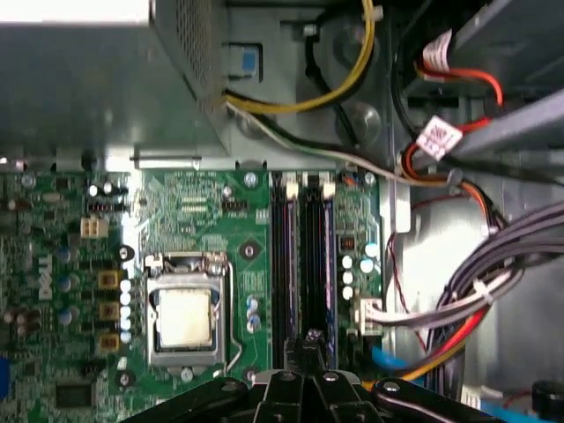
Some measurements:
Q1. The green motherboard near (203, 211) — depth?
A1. Roughly 21.1 centimeters

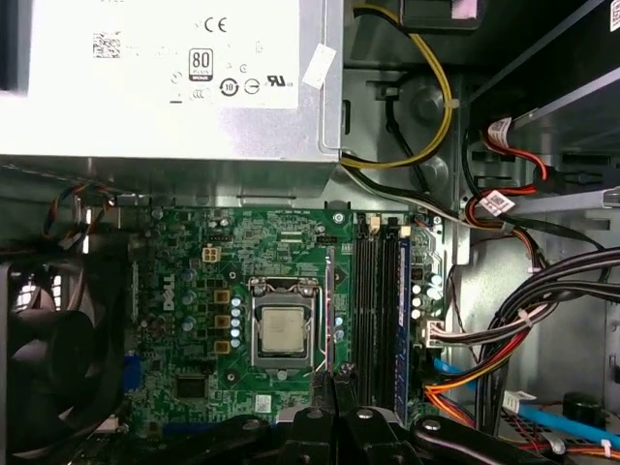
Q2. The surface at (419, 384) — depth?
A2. Roughly 26.9 centimeters

